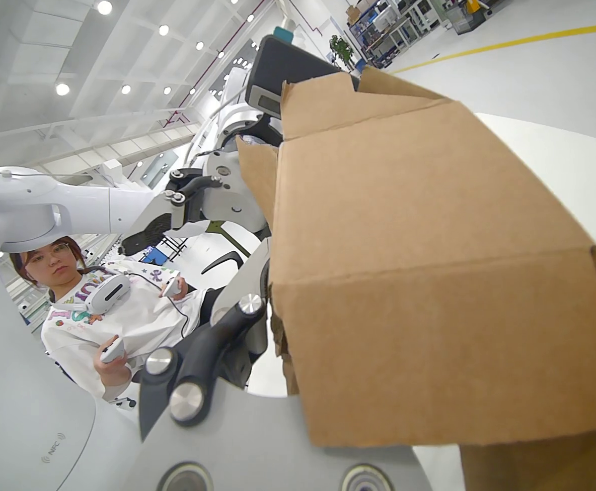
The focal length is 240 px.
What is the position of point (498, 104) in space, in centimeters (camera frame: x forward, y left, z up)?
(123.7, -112.9, 79.1)

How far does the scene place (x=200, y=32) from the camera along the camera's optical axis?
15.860 feet

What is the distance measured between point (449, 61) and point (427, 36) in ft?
5.36

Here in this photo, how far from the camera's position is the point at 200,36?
4908 millimetres

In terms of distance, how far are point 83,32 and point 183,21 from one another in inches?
72.35

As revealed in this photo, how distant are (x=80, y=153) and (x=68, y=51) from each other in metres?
1.78

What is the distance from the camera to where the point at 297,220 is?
0.188ft

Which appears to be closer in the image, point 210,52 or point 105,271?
point 105,271

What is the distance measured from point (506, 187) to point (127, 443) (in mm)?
573

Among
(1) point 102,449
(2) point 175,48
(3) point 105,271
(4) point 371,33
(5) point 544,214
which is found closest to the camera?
(5) point 544,214

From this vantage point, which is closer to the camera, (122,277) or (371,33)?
(122,277)

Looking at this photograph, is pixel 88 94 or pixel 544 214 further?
pixel 88 94

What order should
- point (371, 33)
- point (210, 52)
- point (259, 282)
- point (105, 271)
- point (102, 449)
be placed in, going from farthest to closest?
point (210, 52) > point (371, 33) > point (105, 271) > point (102, 449) > point (259, 282)

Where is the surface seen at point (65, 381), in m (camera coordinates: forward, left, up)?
(0.347, 0.361, -0.214)

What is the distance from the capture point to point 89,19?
3.29 metres

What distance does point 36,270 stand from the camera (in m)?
0.69

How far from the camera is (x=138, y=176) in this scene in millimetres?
5408

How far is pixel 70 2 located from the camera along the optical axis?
9.222 ft

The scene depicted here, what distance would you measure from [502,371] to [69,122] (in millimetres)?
6198

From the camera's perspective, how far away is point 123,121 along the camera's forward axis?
4.89m

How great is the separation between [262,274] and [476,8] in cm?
346.1

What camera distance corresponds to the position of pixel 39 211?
1.190 ft

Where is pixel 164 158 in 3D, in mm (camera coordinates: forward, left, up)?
(5450, 3140, 2074)
